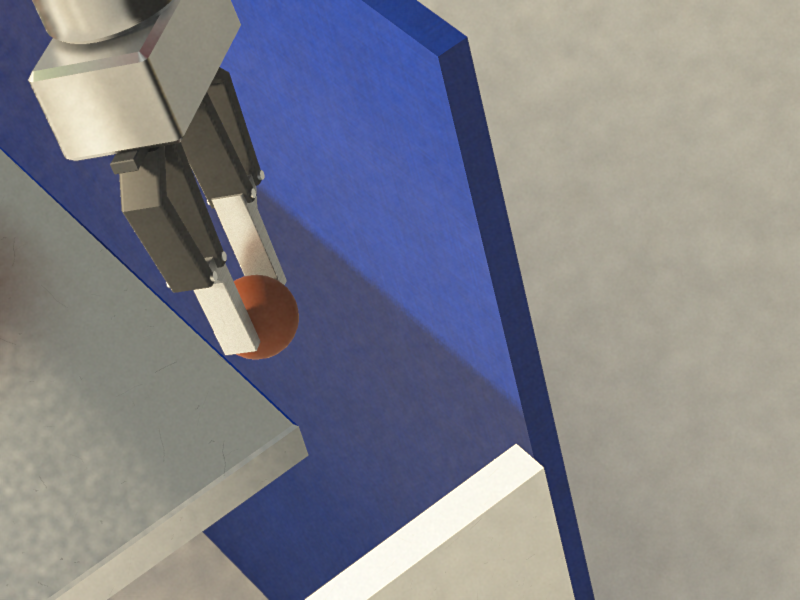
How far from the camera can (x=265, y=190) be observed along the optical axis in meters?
1.717

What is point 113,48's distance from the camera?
1.084m

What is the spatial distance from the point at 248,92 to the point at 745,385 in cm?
102.0

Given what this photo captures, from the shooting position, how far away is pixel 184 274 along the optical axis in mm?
1141

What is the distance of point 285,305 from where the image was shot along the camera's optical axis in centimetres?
119.5

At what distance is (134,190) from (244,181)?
0.086 meters

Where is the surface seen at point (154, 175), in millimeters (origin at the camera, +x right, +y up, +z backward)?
(-106, 54, -1112)

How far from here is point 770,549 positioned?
238.8cm

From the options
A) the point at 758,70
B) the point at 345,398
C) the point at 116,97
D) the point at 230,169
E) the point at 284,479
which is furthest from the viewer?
the point at 758,70

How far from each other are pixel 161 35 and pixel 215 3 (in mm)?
61

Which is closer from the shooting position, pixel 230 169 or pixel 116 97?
pixel 116 97

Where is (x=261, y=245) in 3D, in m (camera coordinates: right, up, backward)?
(-0.065, 0.026, -1.207)

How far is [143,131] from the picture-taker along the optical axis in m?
1.094

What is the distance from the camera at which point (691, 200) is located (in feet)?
8.880

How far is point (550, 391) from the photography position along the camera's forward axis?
256.7 centimetres

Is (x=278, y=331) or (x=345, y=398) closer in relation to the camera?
(x=278, y=331)

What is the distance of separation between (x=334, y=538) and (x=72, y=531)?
70.5cm

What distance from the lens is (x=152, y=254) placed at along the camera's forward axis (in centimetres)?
113.4

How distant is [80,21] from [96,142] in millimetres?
53

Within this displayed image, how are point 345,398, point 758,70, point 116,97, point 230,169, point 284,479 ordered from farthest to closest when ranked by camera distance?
point 758,70, point 284,479, point 345,398, point 230,169, point 116,97

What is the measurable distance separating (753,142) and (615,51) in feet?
0.728

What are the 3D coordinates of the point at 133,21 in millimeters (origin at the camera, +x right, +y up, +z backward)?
(-113, 118, -1088)

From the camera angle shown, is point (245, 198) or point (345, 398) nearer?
point (245, 198)
